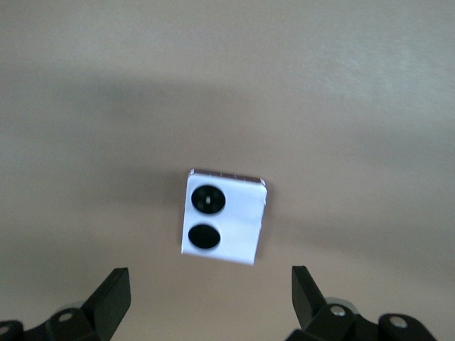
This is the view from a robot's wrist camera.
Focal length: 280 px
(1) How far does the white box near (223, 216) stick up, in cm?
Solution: 1.7 centimeters
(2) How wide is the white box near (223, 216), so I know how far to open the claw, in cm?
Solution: 7.1 centimeters
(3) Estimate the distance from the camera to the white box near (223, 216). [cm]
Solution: 25.5 centimeters
